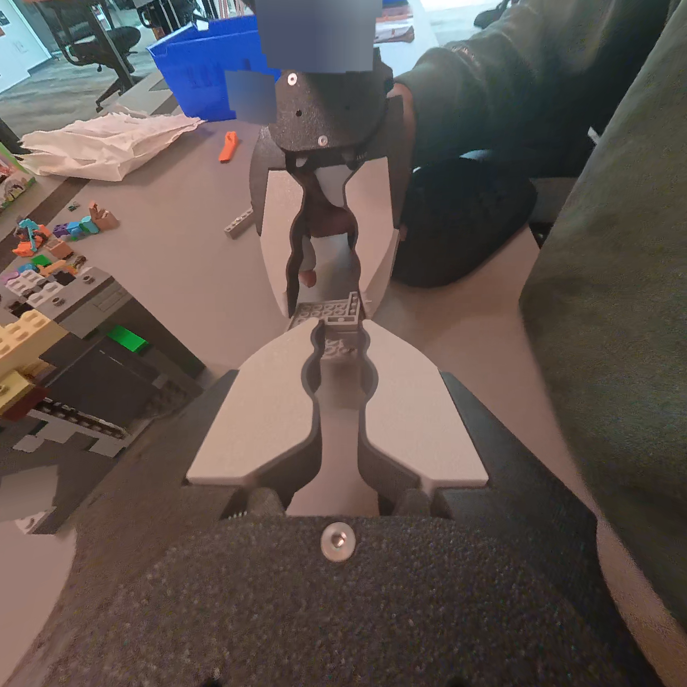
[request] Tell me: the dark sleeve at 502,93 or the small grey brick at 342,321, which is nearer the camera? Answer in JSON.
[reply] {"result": "small grey brick"}
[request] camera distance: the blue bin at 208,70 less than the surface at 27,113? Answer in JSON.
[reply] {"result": true}
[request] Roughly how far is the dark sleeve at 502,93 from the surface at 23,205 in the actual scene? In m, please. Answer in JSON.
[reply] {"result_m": 0.614}
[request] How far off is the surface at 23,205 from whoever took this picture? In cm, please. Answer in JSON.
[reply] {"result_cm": 40.9}
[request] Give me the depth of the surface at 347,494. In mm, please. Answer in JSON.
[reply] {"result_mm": 167}
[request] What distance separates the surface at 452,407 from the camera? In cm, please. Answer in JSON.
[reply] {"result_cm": 8.2}
